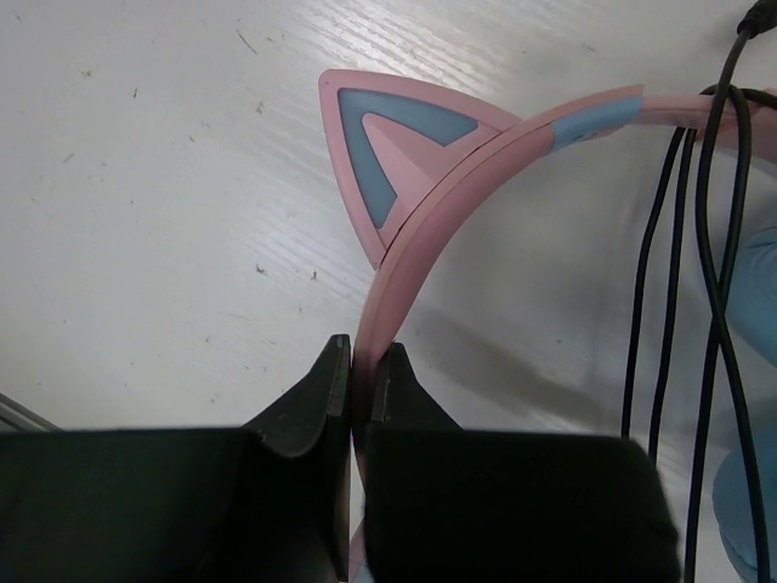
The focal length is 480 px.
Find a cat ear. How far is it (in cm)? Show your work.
Position in the image: (397, 132)
Endpoints: (324, 73), (436, 183)
Size in pixels = √((436 − 324)² + (183 − 73)²) = 157 px
Real size ≈ 4.0 cm
Depth = focal length × real size ÷ size in pixels = 480 × 4.0 ÷ 157 = 12.2 cm
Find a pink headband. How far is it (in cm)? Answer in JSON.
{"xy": [421, 151], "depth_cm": 12.4}
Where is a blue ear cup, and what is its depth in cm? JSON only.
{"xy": [750, 312], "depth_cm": 14.7}
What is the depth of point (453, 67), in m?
0.170
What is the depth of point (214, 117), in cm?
19.5
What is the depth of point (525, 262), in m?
0.187
